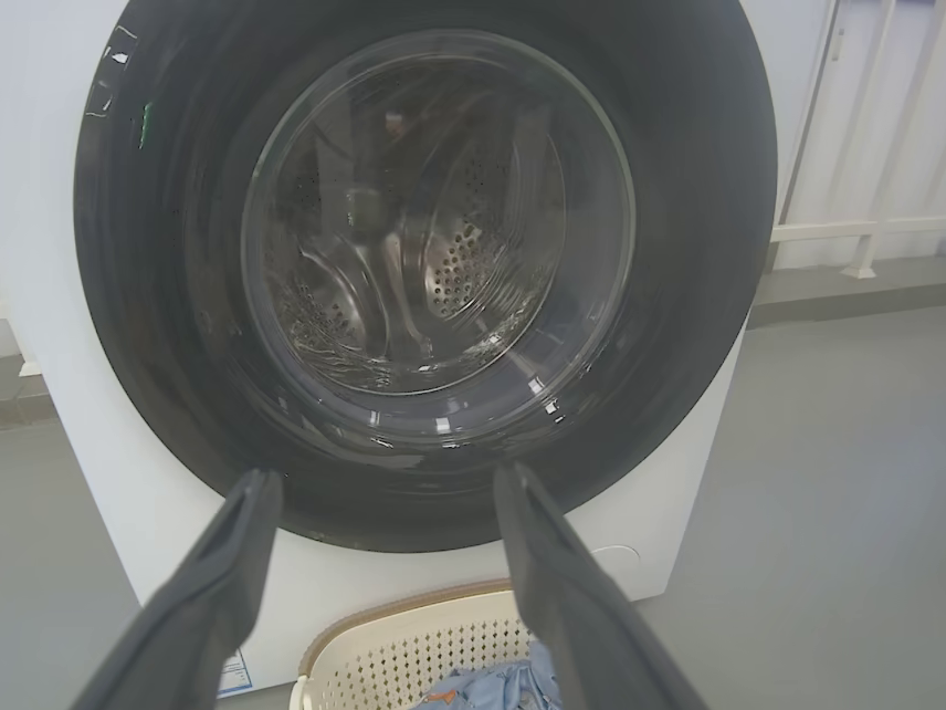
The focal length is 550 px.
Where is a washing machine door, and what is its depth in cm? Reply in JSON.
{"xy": [159, 333], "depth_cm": 36.7}
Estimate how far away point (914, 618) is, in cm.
63.6
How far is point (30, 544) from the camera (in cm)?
83.4
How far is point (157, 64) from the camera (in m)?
0.298
